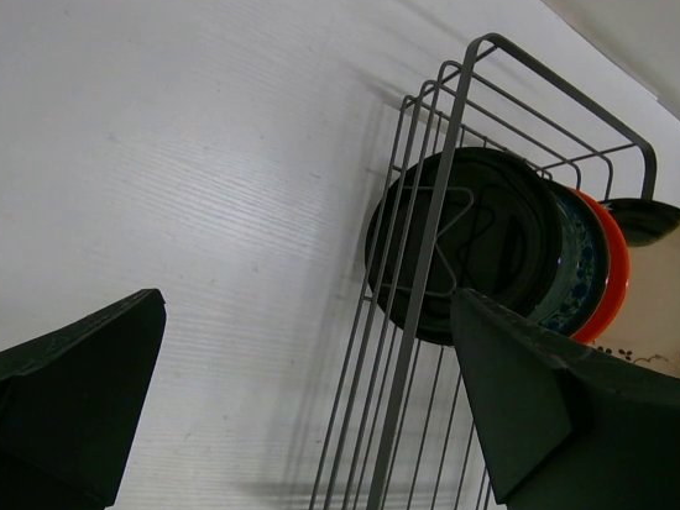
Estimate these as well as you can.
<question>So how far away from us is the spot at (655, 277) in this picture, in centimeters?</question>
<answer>Maybe 37.7 cm.</answer>
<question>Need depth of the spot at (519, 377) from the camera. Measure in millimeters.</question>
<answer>The depth is 97 mm.</answer>
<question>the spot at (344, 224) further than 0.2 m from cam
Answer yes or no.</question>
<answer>Yes</answer>
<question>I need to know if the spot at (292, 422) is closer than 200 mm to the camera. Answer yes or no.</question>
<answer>No</answer>
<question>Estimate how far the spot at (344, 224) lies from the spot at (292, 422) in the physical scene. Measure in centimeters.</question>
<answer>16.4 cm</answer>
